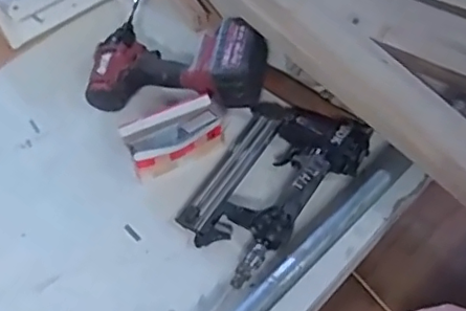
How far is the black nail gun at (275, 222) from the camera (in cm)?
78.6
